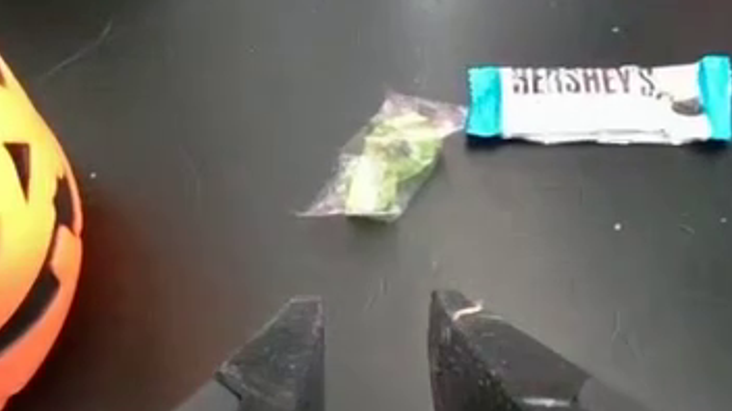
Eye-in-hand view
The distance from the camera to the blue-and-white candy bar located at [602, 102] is 25.3 cm.
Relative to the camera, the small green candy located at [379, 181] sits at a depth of 24.1 cm.
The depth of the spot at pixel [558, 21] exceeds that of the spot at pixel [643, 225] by 4.1 cm.
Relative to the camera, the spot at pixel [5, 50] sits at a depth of 29.0 cm.
